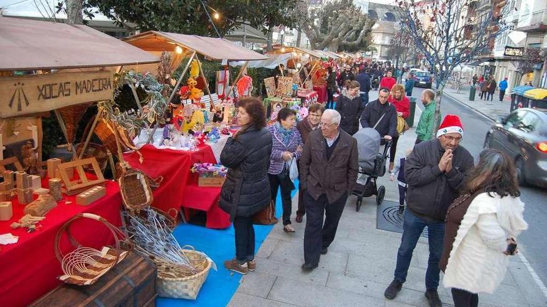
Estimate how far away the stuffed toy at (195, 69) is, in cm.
633.2
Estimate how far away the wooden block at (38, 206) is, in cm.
327.7
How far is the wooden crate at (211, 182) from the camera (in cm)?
528.9
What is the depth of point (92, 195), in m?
3.627
